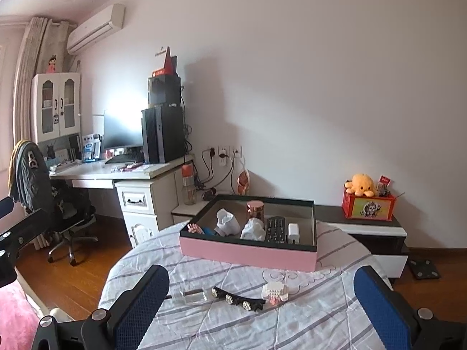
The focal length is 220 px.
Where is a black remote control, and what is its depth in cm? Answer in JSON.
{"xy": [276, 229], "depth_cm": 49.0}
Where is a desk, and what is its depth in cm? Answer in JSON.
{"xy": [127, 176], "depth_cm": 111.9}
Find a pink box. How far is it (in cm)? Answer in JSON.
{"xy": [249, 253], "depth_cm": 41.6}
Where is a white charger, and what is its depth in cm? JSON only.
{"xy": [292, 233], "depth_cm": 46.2}
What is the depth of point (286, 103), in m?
1.336
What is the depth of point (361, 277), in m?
0.098
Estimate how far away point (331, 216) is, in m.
1.345
